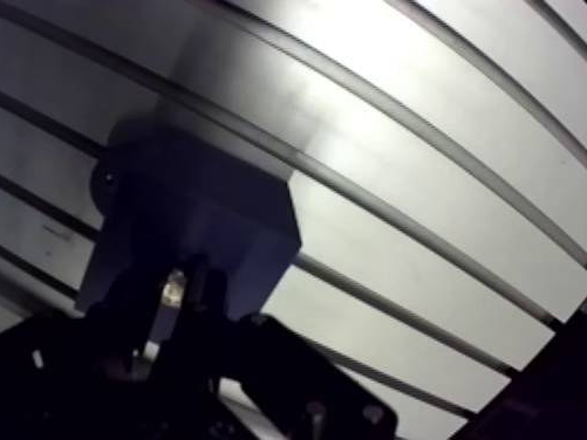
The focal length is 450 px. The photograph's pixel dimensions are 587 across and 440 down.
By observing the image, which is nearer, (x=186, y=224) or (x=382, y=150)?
(x=186, y=224)

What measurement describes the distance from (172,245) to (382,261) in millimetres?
134

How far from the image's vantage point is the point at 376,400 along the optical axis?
0.317 ft

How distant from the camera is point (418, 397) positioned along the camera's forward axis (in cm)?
31.0

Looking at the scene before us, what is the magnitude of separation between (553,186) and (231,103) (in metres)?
0.196

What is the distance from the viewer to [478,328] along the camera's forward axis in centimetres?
28.1

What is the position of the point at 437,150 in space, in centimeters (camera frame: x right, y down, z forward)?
(7.9, -3.8, 23.4)

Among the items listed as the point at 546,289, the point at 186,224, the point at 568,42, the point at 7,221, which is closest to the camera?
the point at 186,224

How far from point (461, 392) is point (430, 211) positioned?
154mm

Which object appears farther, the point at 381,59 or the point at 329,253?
the point at 329,253

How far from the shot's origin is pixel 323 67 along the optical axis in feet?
0.729

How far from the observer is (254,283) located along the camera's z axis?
181 millimetres

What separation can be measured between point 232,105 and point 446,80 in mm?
113

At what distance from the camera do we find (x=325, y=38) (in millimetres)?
210

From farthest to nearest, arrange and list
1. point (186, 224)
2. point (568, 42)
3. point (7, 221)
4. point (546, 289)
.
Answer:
point (546, 289) → point (7, 221) → point (568, 42) → point (186, 224)

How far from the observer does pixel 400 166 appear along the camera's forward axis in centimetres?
23.7

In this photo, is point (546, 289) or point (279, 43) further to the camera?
point (546, 289)

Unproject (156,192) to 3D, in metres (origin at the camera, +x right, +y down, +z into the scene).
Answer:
(-0.051, -0.010, 0.162)

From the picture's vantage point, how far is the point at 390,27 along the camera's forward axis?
0.682ft

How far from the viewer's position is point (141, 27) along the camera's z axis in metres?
0.205

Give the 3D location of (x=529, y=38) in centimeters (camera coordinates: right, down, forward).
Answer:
(13.1, -9.9, 20.7)

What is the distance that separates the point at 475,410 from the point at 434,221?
6.84 inches

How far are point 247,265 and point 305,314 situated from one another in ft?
0.352
